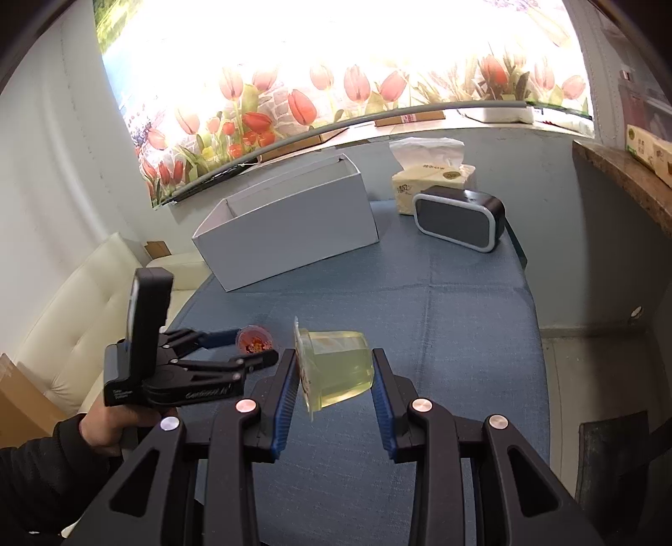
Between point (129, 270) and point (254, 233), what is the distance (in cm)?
117.7

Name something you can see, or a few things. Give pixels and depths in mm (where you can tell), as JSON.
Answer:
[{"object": "tissue pack", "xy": [432, 177], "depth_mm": 366}, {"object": "tulip-print curtain", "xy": [336, 92], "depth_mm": 464}, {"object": "open grey box", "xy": [290, 222], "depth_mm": 375}, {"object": "cream sofa", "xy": [71, 336]}, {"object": "larger yellow-green jelly cup", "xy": [336, 365], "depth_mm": 107}]

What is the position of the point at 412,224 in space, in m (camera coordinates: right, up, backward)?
(0.140, 0.115, -0.423)

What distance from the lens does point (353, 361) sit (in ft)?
0.357

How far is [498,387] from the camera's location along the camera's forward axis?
181 millimetres

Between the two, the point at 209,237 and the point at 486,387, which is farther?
the point at 209,237

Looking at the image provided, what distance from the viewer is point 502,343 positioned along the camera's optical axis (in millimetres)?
209

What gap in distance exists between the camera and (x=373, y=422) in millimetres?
201

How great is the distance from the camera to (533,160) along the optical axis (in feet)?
1.323

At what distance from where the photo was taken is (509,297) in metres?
0.244

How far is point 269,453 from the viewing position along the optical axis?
0.065m

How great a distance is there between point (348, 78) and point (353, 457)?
66.1 cm

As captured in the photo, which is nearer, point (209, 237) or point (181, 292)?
point (209, 237)

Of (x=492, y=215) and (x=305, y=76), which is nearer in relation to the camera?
(x=492, y=215)

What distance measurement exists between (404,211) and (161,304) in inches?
16.35

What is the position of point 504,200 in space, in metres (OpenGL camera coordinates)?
(0.422, 0.221, -0.501)

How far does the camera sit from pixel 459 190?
0.324 metres

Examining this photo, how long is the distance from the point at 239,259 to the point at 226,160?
43.9 cm
